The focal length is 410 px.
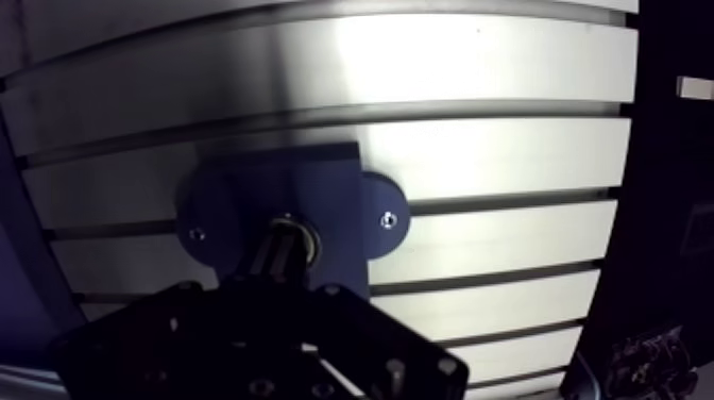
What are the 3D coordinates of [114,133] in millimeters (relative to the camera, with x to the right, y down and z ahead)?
(-122, -40, 180)

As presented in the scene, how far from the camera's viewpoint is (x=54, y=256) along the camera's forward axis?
21.3cm

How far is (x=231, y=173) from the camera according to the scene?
168 millimetres

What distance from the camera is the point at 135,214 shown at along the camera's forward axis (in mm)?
202

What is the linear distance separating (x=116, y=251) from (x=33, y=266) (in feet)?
0.19

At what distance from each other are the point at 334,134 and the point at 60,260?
0.648 ft

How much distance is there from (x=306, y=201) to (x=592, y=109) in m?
0.16

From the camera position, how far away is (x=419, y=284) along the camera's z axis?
0.760 ft

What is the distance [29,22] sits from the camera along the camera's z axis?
0.487ft

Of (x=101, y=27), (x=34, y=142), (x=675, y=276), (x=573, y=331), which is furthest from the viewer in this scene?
(x=675, y=276)

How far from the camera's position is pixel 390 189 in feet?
0.63

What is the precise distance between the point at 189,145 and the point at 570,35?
0.638ft

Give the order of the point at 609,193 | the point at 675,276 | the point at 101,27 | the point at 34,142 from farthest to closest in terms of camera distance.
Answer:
the point at 675,276 > the point at 609,193 > the point at 34,142 > the point at 101,27

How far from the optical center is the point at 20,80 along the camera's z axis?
0.547 ft

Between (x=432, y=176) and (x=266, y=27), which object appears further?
(x=432, y=176)

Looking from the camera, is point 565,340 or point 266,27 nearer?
point 266,27

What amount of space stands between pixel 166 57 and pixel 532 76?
174 mm

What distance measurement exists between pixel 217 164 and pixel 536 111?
6.21 inches

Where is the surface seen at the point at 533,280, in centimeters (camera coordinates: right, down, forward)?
(11.1, 4.2, 22.9)

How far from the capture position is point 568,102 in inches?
7.34

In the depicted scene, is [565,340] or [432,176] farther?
[565,340]

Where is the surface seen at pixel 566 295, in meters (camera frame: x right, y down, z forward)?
(0.140, 0.055, 0.236)

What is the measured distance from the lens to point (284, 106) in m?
0.18
